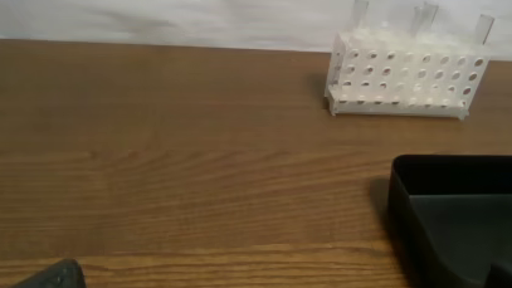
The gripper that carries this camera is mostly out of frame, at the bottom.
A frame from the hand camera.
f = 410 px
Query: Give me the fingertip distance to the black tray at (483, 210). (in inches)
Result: Around 13.2 in to the black tray at (483, 210).
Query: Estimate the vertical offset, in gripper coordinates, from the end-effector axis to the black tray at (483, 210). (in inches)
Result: Go 6.0 in down.
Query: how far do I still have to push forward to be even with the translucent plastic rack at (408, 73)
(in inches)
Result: Estimated 15.1 in.
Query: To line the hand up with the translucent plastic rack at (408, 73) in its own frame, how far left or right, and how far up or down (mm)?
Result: It's 135 mm right and 70 mm down.
